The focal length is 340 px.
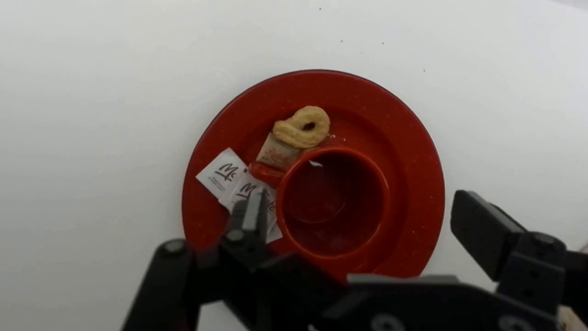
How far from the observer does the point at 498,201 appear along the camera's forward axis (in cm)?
37.0

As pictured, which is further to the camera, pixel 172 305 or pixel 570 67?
pixel 570 67

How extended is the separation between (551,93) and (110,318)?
51.5 centimetres

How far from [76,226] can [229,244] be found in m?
0.287

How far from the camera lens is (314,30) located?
0.328 meters

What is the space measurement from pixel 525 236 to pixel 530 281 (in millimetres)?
37

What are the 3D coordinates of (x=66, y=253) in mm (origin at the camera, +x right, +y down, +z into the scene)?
(-221, 84, 326)

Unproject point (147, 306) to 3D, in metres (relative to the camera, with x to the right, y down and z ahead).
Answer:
(-0.036, 0.034, 0.082)

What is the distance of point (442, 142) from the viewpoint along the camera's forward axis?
1.164ft

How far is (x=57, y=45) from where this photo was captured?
0.304m

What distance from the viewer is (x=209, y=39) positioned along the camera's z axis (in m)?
0.318

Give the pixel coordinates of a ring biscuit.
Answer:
[303,128]

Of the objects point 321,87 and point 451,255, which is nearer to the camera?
point 321,87

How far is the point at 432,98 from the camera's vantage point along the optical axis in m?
0.348

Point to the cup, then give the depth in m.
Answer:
(333, 202), 0.343 m

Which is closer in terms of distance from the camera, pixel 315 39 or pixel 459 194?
pixel 459 194

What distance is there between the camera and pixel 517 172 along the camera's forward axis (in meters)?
0.368

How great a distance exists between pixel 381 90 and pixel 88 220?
305 millimetres

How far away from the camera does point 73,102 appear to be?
12.24 inches
